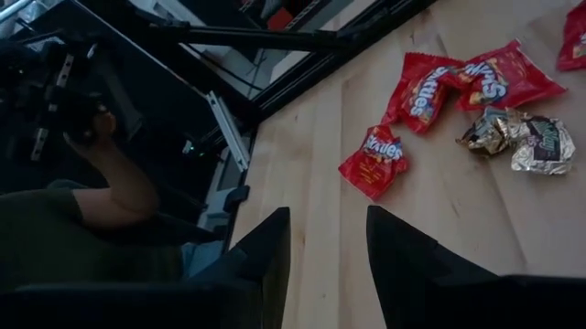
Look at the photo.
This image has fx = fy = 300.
Which way would a fan aimed from the gold-and-dark wrapper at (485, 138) at the red candy packet at (369, 169) push the air, left or right as seen by the camera?
1) left 2) right
Answer: 1
From the camera's view, which way should the gold-and-dark wrapper not be slid if it is meant to get closer to the red candy packet at (369, 169) sideways: right or left?
1) left 2) right
Answer: 2
